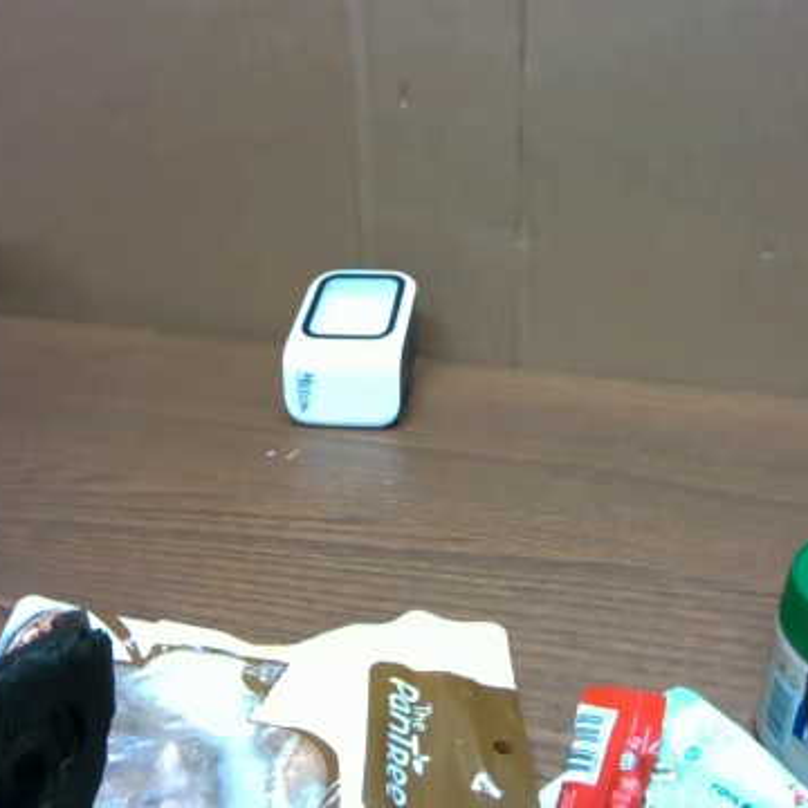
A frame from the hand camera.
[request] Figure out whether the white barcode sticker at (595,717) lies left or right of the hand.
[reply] right
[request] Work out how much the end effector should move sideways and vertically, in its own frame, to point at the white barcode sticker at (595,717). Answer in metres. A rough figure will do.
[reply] 0.05 to the right / 0.15 down
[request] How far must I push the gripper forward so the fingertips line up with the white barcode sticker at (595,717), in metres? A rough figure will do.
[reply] 0.13
